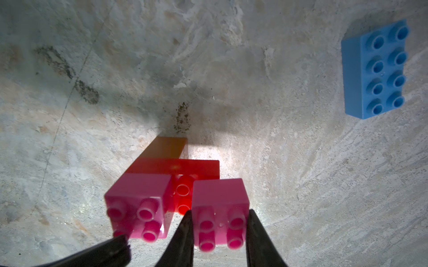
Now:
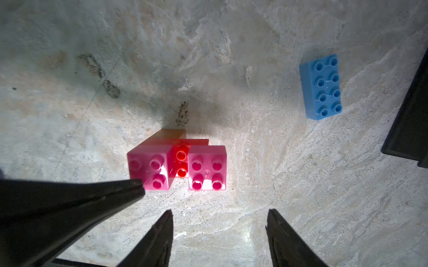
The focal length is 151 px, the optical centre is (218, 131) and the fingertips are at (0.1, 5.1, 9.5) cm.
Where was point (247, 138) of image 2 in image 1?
[266, 144]
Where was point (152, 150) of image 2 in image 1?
[141, 189]
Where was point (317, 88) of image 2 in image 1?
[370, 75]
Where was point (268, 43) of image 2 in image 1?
[298, 11]
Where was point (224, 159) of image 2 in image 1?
[246, 211]
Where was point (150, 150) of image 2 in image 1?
[137, 190]
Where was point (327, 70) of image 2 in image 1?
[389, 47]
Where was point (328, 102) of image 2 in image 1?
[384, 93]
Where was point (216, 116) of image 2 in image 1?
[225, 119]
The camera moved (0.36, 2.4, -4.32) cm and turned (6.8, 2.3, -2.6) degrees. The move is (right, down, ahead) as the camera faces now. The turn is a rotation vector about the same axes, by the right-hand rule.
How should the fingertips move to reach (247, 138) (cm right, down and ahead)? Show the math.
Same point in image 1: (266, 144)
Lens distortion: small
Corrected for the turn = (266, 144) rotated by (-6.8, -2.3, 2.6) degrees = (259, 164)
Parallax in y = 164 - 138 = 26 px
Pixels from centre = 164 - 131 = 33 px
Depth = (focal length · move down - pixels from centre · move ahead) / parallax = (151 · 2.4 - 33 · (-4.32)) / 26 = (362.4 - (-142.56)) / 26 = 504.96 / 26 = 19.4 cm
Right of the camera = (x - centre x) · depth / focal length = (247 - 218) · 19.4 / 151 = 3.7 cm
Down from the camera = (y - centre y) · depth / focal length = (138 - 131) · 19.4 / 151 = 0.9 cm
Offset = (right, down, depth) - fingertips = (3.7, 0.9, 19.4) - (0.1, 5.1, 9.5) = (3.6, -4.2, 9.9) cm
Is that point where the fingertips would close? no
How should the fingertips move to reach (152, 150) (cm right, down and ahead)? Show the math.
Same point in image 1: (141, 189)
Lens distortion: small
Corrected for the turn = (141, 189) rotated by (-6.8, -2.3, 2.6) degrees = (125, 208)
Parallax in y = 208 - 150 = 58 px
Pixels from centre = 208 - 131 = 77 px
Depth = (focal length · move down - pixels from centre · move ahead) / parallax = (151 · 2.4 - 77 · (-4.32)) / 58 = (362.4 - (-332.64)) / 58 = 695.04 / 58 = 12.0 cm
Right of the camera = (x - centre x) · depth / focal length = (152 - 218) · 12.0 / 151 = -5.2 cm
Down from the camera = (y - centre y) · depth / focal length = (150 - 131) · 12.0 / 151 = 1.5 cm
Offset = (right, down, depth) - fingertips = (-5.2, 1.5, 12.0) - (0.1, 5.1, 9.5) = (-5.3, -3.6, 2.5) cm
Is that point where the fingertips would close? no
